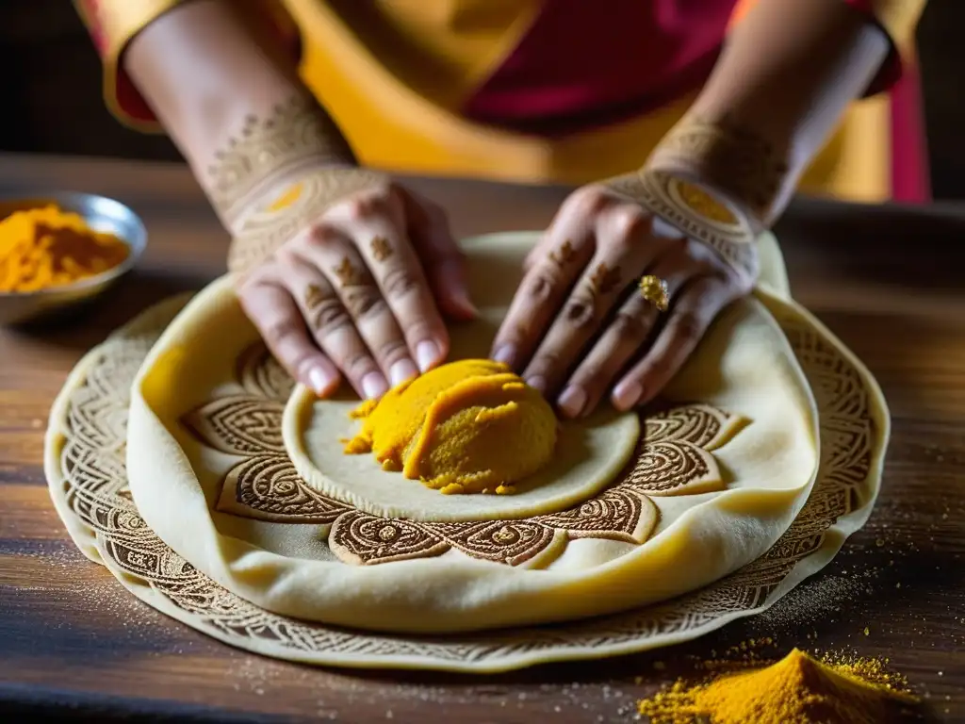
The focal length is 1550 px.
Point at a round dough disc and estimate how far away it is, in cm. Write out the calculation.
Pixel: (483, 563)
Edge pixels: (131, 485), (811, 481)
Span in pixels = √((811 - 131)² + (485 - 481)²) = 680 px
True span ≈ 27.5 cm
Distance = focal length × true span / span in pixels = 1550 × 27.5 / 680 = 62.7 cm
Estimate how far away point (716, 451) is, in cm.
66.5
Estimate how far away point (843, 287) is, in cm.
81.0
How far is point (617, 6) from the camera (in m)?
0.864
